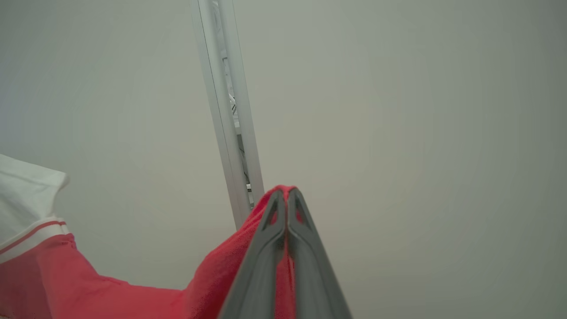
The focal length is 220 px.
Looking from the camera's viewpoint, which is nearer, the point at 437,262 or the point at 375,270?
the point at 437,262

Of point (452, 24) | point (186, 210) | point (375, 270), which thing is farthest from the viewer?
point (186, 210)

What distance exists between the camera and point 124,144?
465 mm

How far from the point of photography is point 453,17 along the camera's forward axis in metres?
0.294

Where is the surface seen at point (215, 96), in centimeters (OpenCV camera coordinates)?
(-12.6, -14.8, 40.5)

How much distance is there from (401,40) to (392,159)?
0.181 metres

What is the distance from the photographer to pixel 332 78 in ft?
1.217

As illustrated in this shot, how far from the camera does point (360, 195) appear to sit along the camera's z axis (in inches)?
15.70

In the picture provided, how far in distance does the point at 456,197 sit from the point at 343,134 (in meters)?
0.207

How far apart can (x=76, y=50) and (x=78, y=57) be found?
15 mm

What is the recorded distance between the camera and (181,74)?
40.7 cm

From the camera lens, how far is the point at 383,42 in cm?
33.3

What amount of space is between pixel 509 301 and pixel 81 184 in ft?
2.930

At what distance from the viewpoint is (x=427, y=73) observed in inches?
12.65

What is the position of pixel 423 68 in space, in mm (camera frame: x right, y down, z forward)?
(210, -162, 322)

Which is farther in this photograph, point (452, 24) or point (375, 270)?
point (375, 270)

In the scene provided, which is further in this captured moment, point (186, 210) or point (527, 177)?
point (186, 210)

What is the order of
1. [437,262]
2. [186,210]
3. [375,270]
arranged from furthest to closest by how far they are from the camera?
[186,210]
[375,270]
[437,262]

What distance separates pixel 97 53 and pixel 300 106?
428 millimetres

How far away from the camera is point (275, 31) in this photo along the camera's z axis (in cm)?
36.3

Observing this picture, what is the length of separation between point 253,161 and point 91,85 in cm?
38.3

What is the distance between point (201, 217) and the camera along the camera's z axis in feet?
1.568

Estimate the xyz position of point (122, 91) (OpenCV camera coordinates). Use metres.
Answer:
(-0.329, -0.174, 0.439)
